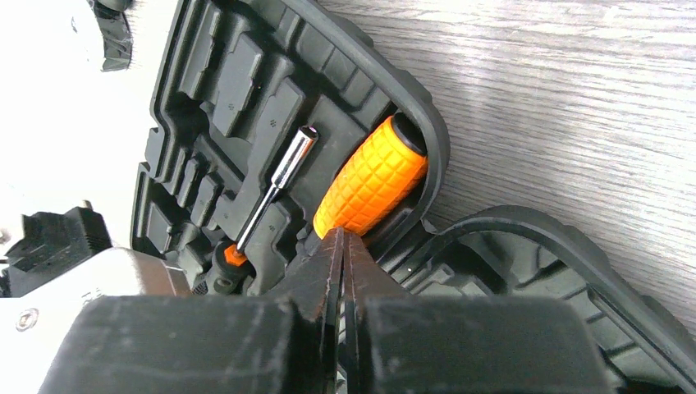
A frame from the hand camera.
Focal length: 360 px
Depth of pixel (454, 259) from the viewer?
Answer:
~13.5 cm
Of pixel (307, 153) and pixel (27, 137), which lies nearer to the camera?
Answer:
pixel (307, 153)
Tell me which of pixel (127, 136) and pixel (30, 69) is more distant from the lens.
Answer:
pixel (30, 69)
